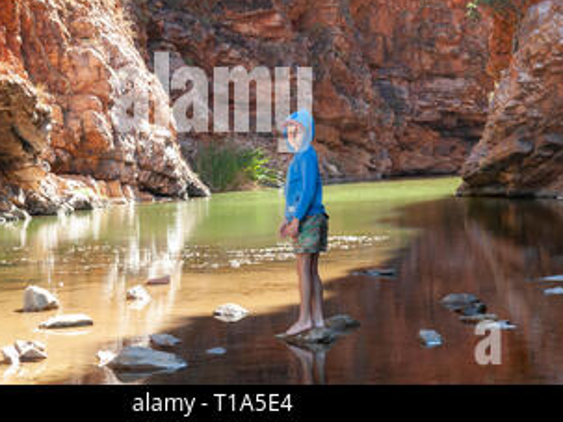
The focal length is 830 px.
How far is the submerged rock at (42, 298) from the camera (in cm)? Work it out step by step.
Endpoints: (21, 302), (59, 301)
Actual span ≈ 31.8 cm
Span in pixels = √((59 − 21)² + (302 − 301)²) = 38 px
Distance = focal length × actual span / span in pixels = 830 × 31.8 / 38 = 694.6 cm
